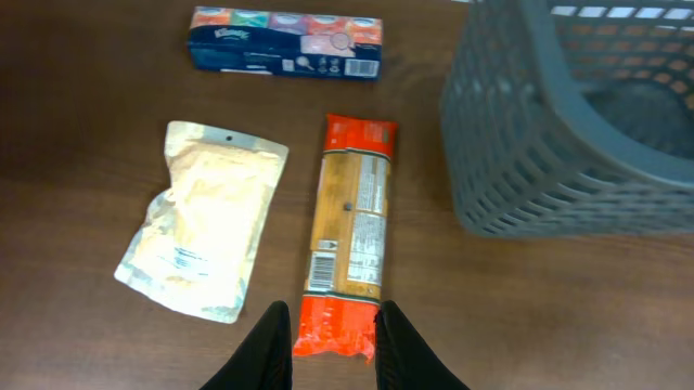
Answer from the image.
[request] Give me the direct distance from the pasta packet at (349, 234) to the point at (565, 333). No need to be exact. Answer in a sentence.
[reply] The distance is about 0.28 m.
[request] Tell me if the point at (25, 68) is beyond 0.4 m from the camera. Answer yes or no.
[reply] yes
[request] How far does the pasta packet at (349, 234) lie from the point of view of this shot? No need to be exact. Answer in a sentence.
[reply] Its depth is about 0.41 m.
[request] What distance is the point at (565, 333) from the camera at? No need to be exact. Tell me briefly.
[reply] About 0.41 m from the camera.
[request] Identify whichever of the point at (33, 242) and the point at (667, 77) lies farther from the camera. Tell me briefly.
[reply] The point at (667, 77), by depth.
